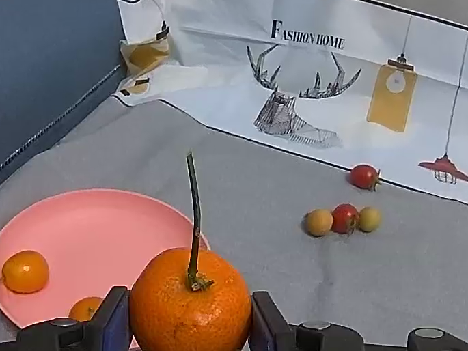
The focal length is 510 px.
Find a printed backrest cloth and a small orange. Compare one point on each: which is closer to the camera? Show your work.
Printed backrest cloth: pixel (467, 27), depth ~ 66.4 cm
Small orange: pixel (26, 268), depth ~ 41.3 cm
Comparison: 41.3 < 66.4
Closer to the camera: small orange
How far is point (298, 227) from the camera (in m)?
0.542
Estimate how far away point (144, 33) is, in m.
0.728
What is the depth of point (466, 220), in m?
0.560
